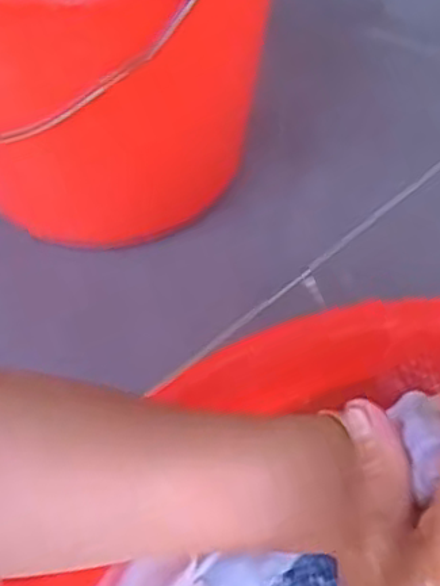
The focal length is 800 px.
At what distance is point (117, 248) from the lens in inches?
28.27

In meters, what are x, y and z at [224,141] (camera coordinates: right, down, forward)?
(0.003, -0.126, 0.657)

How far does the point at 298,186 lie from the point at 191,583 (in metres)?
0.395

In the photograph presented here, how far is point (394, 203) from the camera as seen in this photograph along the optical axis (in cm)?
74.9

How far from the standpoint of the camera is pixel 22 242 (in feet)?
2.362

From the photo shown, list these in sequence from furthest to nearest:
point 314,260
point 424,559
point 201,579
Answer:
point 314,260
point 201,579
point 424,559

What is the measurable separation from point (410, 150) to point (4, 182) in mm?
391

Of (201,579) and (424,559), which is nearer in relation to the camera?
(424,559)

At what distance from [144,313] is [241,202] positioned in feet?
0.436

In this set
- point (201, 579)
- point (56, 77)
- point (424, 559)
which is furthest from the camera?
point (56, 77)

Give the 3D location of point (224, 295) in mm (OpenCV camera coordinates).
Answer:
(4, 1, 733)

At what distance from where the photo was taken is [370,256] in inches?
28.74

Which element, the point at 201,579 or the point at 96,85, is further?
the point at 96,85

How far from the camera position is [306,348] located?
1.578 ft

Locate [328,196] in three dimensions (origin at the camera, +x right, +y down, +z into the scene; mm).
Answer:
(100, -90, 735)

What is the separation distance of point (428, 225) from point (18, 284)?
378mm

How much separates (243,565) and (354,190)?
403mm

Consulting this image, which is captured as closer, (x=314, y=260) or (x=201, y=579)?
(x=201, y=579)

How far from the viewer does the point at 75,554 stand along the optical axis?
1.061 ft

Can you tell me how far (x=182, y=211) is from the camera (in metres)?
0.711

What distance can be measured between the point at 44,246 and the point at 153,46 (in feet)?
0.892

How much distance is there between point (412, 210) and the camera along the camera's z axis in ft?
2.463

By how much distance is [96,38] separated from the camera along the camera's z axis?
48.5 centimetres
